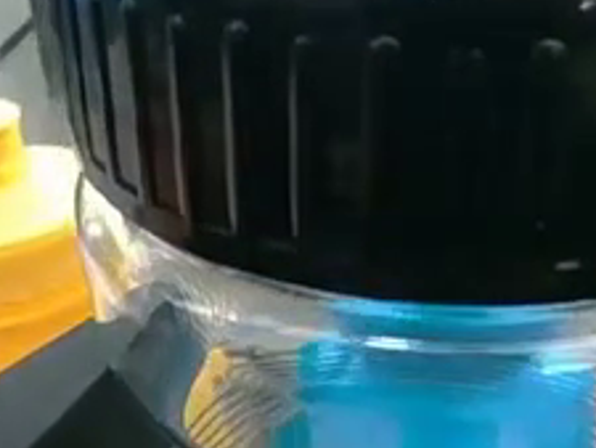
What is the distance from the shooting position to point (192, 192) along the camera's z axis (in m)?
0.06

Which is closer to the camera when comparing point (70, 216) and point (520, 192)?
point (520, 192)

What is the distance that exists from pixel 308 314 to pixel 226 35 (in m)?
0.02

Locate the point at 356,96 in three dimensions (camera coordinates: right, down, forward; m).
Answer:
(0.004, -0.008, 0.053)

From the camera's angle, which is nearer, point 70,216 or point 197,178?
point 197,178

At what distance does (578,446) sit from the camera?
6.5 centimetres

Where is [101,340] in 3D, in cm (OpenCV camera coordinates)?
(-1.9, 1.1, 8.6)

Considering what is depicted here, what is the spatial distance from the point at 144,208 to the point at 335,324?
1.7 centimetres

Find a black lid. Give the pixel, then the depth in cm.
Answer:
[459,22], 5.0 cm

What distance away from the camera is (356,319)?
0.06 m

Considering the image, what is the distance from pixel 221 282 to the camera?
0.07m

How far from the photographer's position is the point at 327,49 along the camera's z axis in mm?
53

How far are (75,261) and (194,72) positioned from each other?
0.12 metres

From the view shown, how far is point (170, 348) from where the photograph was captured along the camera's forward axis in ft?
0.24

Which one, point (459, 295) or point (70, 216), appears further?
point (70, 216)

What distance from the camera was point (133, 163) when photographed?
2.57 inches

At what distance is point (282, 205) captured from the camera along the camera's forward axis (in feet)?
0.20
